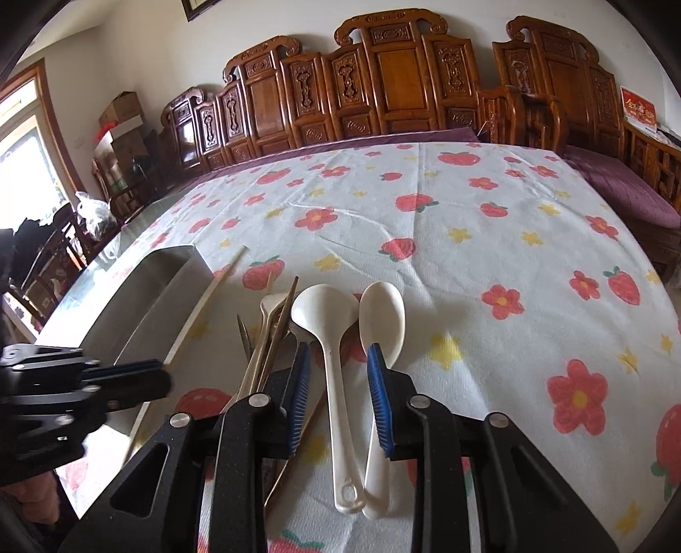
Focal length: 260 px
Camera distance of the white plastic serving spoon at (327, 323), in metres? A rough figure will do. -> 0.17 metres
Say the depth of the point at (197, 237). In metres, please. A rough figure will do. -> 0.40 metres
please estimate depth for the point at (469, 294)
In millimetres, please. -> 189 millimetres
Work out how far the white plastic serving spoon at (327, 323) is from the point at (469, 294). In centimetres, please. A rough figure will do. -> 11 centimetres
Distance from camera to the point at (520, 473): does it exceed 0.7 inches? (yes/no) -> yes
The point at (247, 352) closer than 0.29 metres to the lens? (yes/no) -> yes
